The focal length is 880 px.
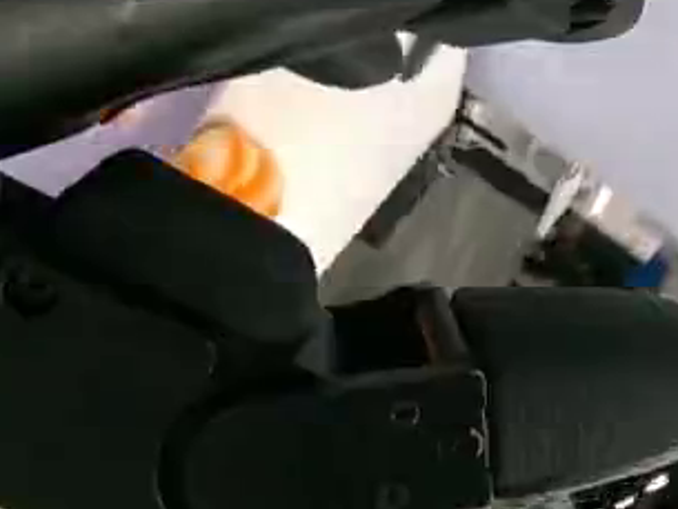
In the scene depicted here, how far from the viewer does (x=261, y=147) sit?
0.52 metres

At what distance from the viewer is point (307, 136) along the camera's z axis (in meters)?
0.61

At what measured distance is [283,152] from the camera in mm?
587

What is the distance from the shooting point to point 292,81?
0.54 metres

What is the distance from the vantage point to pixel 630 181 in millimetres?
772

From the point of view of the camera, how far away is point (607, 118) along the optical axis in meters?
0.72

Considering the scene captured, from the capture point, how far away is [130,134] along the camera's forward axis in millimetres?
384

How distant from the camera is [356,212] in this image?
843 millimetres
